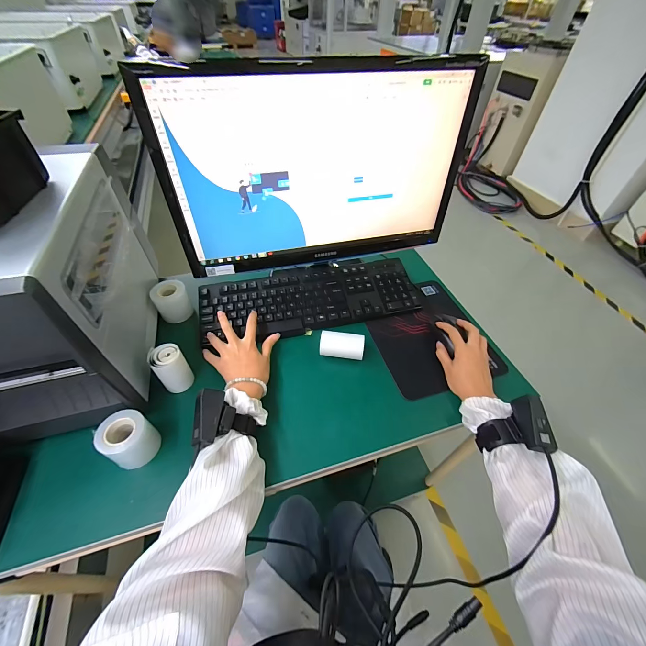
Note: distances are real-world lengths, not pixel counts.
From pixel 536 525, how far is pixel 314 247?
0.52 metres

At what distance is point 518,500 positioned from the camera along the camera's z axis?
0.35 metres

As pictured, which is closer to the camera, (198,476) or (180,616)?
(180,616)

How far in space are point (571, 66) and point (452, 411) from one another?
233.6cm

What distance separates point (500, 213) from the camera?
2.19 meters

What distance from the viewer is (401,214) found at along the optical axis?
0.59 m

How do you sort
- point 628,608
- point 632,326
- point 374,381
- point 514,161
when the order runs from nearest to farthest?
1. point 628,608
2. point 374,381
3. point 632,326
4. point 514,161

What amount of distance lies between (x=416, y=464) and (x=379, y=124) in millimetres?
913

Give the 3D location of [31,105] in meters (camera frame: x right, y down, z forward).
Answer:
(-0.894, -0.666, 0.920)

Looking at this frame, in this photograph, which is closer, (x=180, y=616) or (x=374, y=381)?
(x=180, y=616)

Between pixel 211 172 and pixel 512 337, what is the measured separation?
2.23 meters

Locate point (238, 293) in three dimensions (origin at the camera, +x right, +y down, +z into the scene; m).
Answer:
(-0.171, -0.060, 0.607)

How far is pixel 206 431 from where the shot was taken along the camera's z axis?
14.68 inches

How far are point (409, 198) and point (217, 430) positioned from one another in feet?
1.69

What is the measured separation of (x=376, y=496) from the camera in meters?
0.87

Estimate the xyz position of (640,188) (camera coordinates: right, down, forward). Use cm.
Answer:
(169.5, -71.9, 160.0)

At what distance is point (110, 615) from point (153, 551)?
66mm

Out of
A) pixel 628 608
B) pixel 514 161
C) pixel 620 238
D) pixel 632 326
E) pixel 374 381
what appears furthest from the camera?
pixel 514 161

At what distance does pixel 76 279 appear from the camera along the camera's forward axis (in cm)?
34.7

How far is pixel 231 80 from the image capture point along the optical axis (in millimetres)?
396

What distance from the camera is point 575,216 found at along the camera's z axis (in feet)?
6.20

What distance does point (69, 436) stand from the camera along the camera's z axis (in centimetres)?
45.5

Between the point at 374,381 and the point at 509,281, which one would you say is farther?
the point at 509,281
